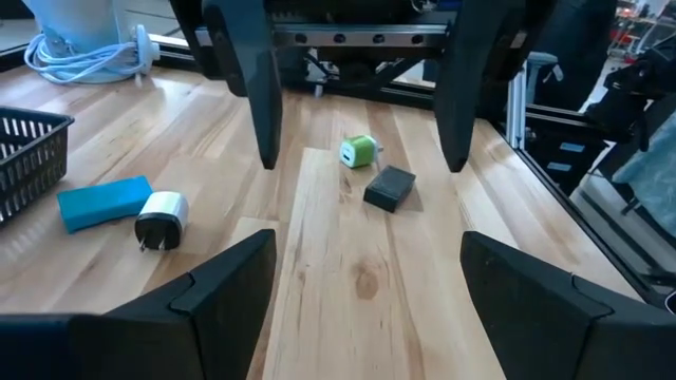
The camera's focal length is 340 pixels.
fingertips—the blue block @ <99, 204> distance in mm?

249 millimeters

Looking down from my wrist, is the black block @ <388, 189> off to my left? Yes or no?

no

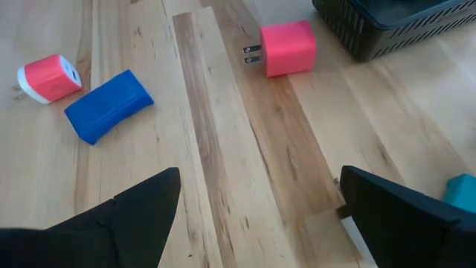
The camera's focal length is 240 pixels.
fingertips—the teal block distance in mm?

125 millimeters

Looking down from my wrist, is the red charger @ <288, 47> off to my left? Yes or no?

no

